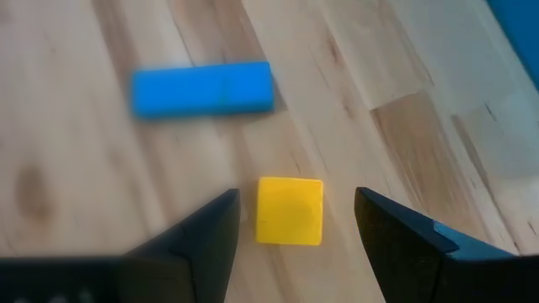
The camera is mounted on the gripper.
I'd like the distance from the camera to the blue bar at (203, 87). about 15 cm
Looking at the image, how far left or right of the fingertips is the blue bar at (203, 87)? left: 5 cm
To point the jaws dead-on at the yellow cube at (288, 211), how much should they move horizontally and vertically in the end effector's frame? left: 0 cm, down: 2 cm
